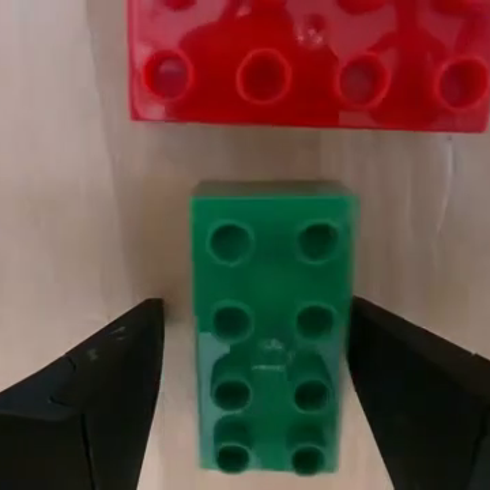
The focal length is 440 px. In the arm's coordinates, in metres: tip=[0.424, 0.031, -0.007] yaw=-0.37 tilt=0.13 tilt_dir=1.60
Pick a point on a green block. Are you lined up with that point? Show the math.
Green block: pixel (272, 327)
Spot straight below the gripper: (252, 326)
Offset right in the picture ~ 0.003 m
Offset up in the picture ~ 0.009 m
Picture right, in the arm's axes = (cos(yaw), sin(yaw)) = (cos(-0.37), sin(-0.37)) = (0.932, -0.362)
Picture up, in the arm's axes = (-sin(yaw), cos(yaw)) = (0.362, 0.932)
Move = offset right * picture right + offset up * picture up = 0.003 * (0.932, -0.362) + 0.009 * (0.362, 0.932) = (0.006, 0.007) m
New position = tip + move = (0.424, 0.031) + (0.006, 0.007) = (0.430, 0.038) m
Length of the move = sqrt(0.006**2 + 0.007**2) = 0.009 m
Lined up (within 0.02 m)? 0.009 < 0.02, so yes
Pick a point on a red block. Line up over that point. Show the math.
Red block: pixel (320, 61)
Spot straight below the gripper: (252, 326)
Offset right in the picture ~ 0.009 m
Offset up in the picture ~ 0.056 m
Picture right, in the arm's axes = (cos(yaw), sin(yaw)) = (cos(-0.37), sin(-0.37)) = (0.932, -0.362)
Picture up, in the arm's axes = (-sin(yaw), cos(yaw)) = (0.362, 0.932)
Move = offset right * picture right + offset up * picture up = 0.009 * (0.932, -0.362) + 0.056 * (0.362, 0.932) = (0.029, 0.049) m
New position = tip + move = (0.424, 0.031) + (0.029, 0.049) = (0.453, 0.080) m
Length of the move = sqrt(0.029**2 + 0.049**2) = 0.057 m
Lined up before the move (within 0.02 m)? 0.057 >= 0.02, so no
